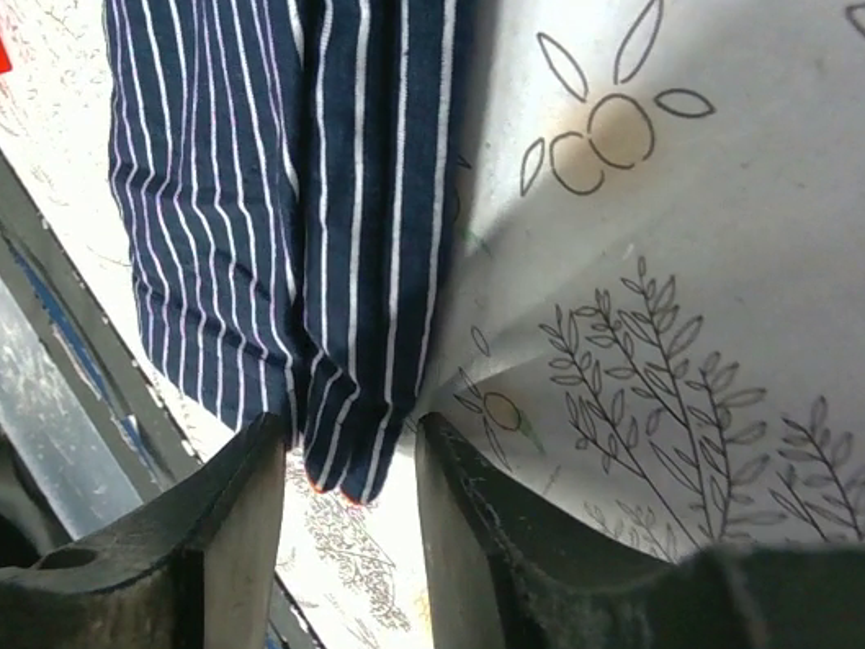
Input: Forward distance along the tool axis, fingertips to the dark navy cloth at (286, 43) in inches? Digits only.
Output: 1.0
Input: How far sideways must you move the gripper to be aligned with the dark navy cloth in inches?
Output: 0.4 left
